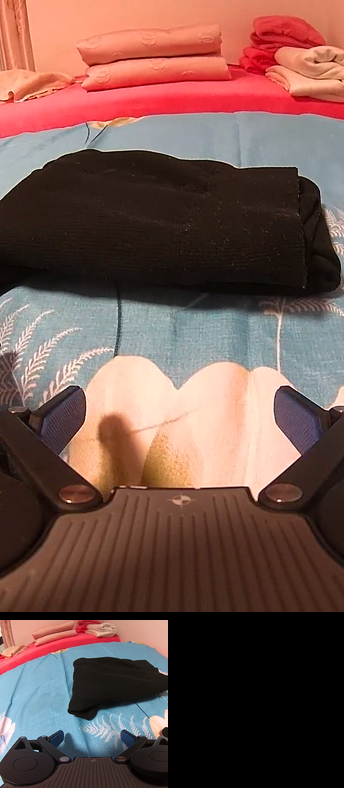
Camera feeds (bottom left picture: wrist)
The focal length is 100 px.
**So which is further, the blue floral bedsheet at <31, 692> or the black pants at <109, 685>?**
the blue floral bedsheet

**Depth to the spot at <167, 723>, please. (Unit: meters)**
0.149 meters

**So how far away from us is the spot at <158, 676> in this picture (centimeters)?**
19.7 centimeters

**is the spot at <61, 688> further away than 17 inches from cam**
no

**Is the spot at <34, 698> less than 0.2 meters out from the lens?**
no

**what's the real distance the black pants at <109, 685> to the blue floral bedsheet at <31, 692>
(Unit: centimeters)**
24.8 centimeters

